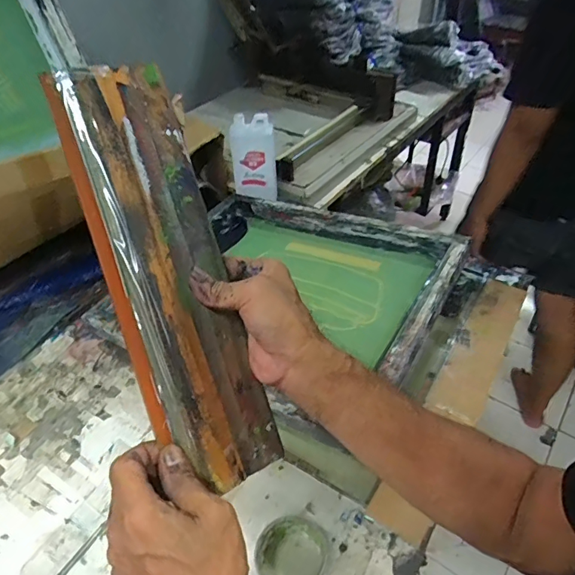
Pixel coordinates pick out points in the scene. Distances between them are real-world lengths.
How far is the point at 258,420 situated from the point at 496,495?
193 mm

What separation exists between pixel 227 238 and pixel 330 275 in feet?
1.042

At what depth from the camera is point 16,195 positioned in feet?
2.433

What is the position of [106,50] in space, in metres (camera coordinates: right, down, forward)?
(-0.641, -0.837, 1.624)

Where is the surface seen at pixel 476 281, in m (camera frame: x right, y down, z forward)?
(0.374, -0.011, 0.913)

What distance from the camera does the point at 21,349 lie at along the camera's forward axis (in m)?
1.057

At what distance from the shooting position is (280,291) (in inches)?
13.54

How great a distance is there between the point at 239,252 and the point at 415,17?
6.918 ft

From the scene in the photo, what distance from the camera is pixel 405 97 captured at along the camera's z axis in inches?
62.04

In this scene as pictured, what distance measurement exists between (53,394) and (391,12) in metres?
1.474

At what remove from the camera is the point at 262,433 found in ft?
1.198

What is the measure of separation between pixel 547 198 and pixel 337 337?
72.2cm

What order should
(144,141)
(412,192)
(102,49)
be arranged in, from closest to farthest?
(144,141), (102,49), (412,192)

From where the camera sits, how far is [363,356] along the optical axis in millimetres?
738

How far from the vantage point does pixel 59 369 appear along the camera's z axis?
0.790 meters

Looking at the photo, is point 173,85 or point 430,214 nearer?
point 173,85

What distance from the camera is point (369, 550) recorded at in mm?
582

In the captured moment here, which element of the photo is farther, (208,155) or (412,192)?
(412,192)

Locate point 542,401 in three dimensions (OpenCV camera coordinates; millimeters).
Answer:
(833, 372, 1503)

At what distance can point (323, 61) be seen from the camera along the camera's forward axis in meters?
1.435

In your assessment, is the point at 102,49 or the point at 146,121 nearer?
the point at 146,121

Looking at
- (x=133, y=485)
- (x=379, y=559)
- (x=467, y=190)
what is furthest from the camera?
(x=467, y=190)

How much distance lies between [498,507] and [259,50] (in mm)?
1554
